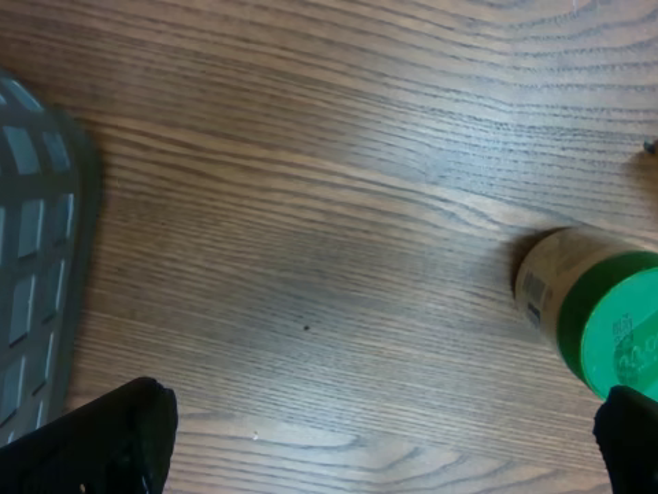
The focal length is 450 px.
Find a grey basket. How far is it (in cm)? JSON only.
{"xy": [19, 158], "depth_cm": 15.8}
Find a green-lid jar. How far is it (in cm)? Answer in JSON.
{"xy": [632, 313], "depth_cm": 17.8}
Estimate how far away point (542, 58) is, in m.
0.234
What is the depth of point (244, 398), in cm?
26.9
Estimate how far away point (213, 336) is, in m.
0.260
